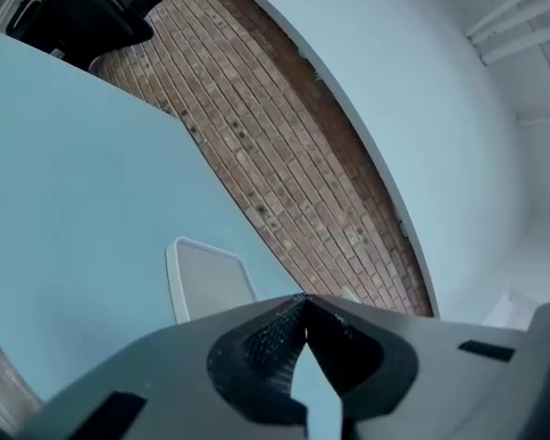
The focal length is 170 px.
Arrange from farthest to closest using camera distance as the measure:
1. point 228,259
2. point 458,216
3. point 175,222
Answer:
1. point 458,216
2. point 228,259
3. point 175,222

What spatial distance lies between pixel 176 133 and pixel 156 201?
45.5 cm

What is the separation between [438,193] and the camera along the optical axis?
0.66 m

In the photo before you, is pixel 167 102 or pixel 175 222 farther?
pixel 167 102

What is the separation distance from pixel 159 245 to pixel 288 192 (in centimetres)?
62.2

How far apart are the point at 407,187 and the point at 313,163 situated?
484 millimetres

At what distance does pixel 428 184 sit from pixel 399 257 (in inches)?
19.36

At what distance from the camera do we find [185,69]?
70.7 cm

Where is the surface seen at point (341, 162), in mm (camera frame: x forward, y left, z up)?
(787, -329, 294)

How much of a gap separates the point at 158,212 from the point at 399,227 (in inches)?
43.71

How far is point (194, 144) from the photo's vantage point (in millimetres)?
781

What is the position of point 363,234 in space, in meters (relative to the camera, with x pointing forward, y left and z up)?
(0.869, -0.484, -0.088)

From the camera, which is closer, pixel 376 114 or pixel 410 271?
pixel 376 114

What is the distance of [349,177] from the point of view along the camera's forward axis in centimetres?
80.3

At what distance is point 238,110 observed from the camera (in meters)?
0.75

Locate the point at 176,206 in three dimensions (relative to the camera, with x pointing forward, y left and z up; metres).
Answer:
(0.427, 0.255, 0.032)

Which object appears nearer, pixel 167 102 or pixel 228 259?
pixel 228 259

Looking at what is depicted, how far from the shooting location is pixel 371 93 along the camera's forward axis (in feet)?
1.88

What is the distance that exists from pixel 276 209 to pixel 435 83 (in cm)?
114.5

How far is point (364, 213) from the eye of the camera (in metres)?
0.84

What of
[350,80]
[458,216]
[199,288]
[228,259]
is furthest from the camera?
[458,216]

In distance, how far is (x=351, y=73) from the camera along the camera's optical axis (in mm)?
559

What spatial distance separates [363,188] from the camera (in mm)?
812
